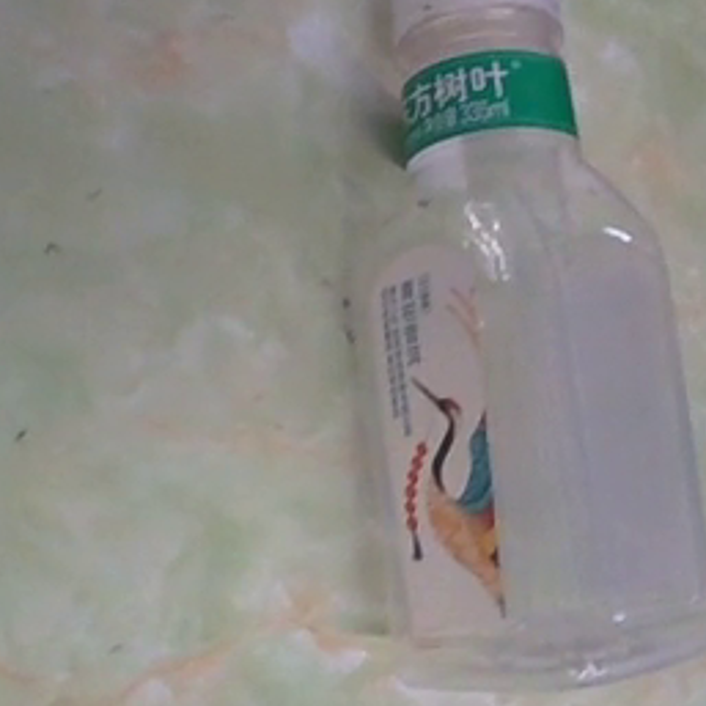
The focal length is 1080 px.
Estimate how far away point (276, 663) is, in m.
0.22
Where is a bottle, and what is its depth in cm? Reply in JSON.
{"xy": [515, 322], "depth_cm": 21.6}
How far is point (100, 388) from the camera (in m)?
0.20
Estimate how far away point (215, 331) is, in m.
0.22
